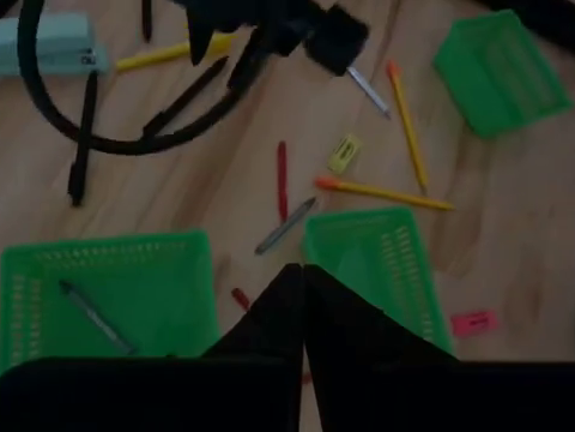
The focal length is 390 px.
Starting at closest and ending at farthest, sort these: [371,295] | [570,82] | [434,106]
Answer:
[371,295] → [434,106] → [570,82]

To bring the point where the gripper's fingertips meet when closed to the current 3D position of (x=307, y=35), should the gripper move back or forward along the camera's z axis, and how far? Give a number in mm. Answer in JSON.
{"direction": "forward", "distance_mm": 142}

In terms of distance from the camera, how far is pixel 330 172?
43.6 cm

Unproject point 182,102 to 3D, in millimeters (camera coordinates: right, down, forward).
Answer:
(-111, -120, 406)

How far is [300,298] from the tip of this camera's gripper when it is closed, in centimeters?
2.8

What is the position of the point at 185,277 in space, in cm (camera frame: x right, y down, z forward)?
(-9.5, 5.7, 35.4)

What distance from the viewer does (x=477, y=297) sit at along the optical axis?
1.448 ft

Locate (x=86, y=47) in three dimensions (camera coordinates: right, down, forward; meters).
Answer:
(-0.192, -0.161, 0.362)

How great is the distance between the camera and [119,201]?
1.190ft

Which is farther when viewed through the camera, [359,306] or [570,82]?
[570,82]

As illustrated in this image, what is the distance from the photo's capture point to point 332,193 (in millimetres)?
428

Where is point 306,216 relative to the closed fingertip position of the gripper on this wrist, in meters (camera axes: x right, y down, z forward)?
(0.013, -0.019, 0.303)

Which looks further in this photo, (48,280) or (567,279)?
(567,279)

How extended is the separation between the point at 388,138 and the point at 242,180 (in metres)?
0.190

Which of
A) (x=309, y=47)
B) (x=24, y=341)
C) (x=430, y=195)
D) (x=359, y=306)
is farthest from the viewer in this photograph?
(x=430, y=195)

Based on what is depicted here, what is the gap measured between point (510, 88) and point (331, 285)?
56.7 cm

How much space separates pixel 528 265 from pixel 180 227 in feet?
1.345

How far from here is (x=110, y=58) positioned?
40.3cm

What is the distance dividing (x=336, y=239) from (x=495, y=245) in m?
0.209

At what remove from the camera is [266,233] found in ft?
1.293

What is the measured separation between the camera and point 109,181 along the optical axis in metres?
0.366

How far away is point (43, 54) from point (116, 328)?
0.266 metres

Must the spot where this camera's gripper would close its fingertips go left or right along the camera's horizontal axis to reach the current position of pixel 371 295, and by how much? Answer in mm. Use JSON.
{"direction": "right", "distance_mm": 81}

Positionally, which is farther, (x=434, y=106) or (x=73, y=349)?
(x=434, y=106)

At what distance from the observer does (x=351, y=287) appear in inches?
15.78

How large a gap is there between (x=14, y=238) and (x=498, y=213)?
1.717ft

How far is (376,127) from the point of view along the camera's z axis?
472mm
